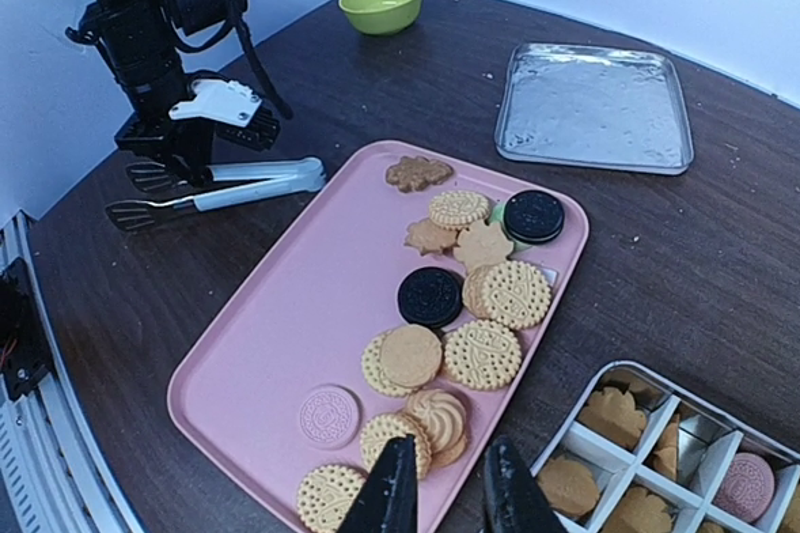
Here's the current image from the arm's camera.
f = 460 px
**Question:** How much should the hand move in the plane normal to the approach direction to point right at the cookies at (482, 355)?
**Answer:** Shift 2.3 centimetres right and 10.8 centimetres down.

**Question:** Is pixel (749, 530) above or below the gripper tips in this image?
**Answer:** In the image, pixel (749, 530) is below the gripper tips.

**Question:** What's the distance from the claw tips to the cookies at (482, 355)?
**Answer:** Around 19.0 centimetres to the cookies at (482, 355).

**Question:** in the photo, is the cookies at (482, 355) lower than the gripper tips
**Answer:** No.

